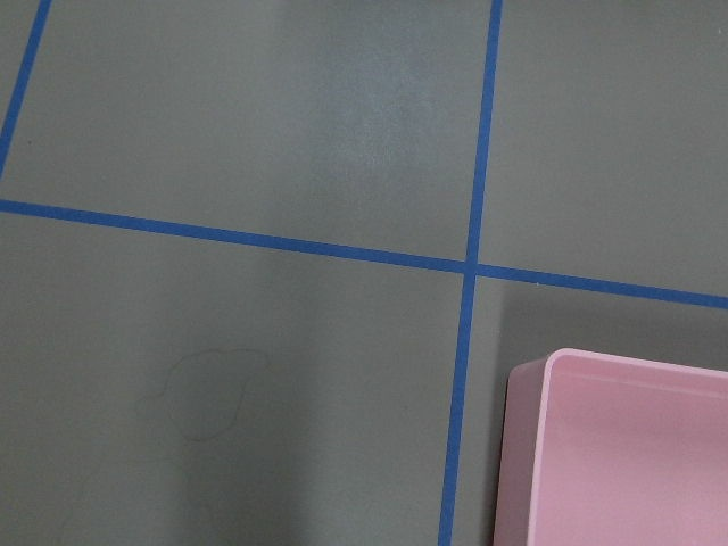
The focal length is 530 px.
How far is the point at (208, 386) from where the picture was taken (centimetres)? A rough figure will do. approximately 41 cm
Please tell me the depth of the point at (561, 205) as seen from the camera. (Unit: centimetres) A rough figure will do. approximately 45 cm
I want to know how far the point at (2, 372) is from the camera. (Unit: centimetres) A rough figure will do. approximately 41 cm
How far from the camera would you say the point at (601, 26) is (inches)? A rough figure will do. approximately 19 in
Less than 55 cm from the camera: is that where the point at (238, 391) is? yep
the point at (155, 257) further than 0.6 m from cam nope
